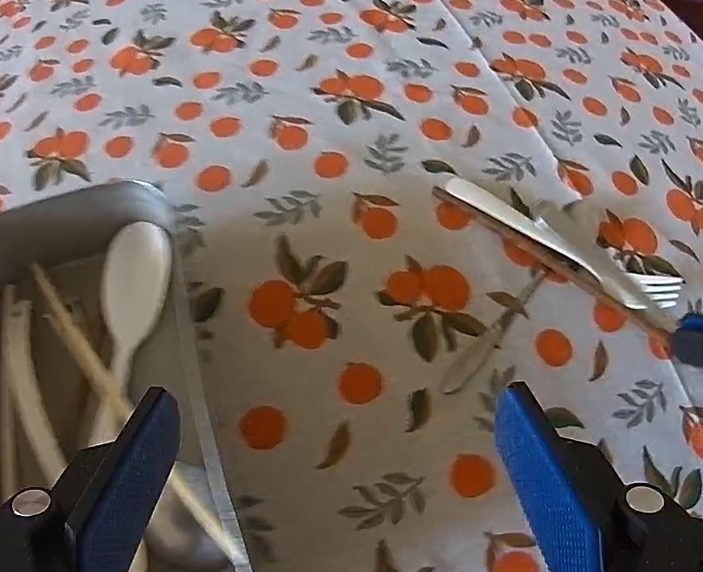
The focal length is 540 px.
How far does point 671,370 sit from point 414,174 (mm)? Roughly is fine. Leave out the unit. 190
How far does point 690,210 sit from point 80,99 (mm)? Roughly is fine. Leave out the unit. 447
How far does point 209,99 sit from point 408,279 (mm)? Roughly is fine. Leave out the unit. 190
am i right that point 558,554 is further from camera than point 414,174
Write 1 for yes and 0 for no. 0
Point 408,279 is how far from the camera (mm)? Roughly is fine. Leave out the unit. 281
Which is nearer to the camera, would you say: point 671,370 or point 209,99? point 671,370
